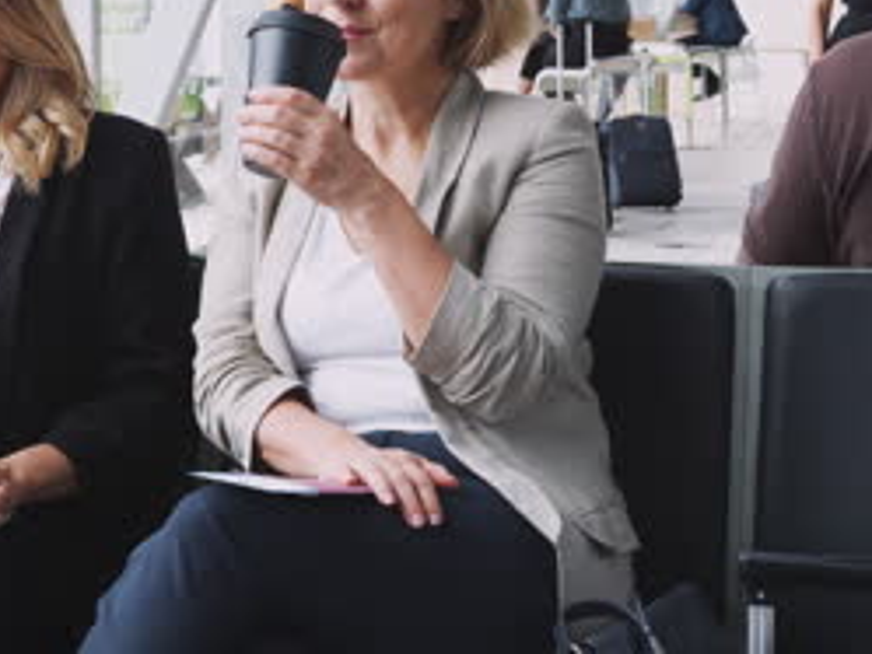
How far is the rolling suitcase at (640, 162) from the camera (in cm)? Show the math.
Opposite edges: (640, 114), (640, 208)
Real size: about 32.8 cm
Size in the image = 208 - 114 = 94 px
Focal length: about 1830 px
Distance from the camera = focal length * real size / size in the image = 1830 * 32.8 / 94 = 638.6 cm
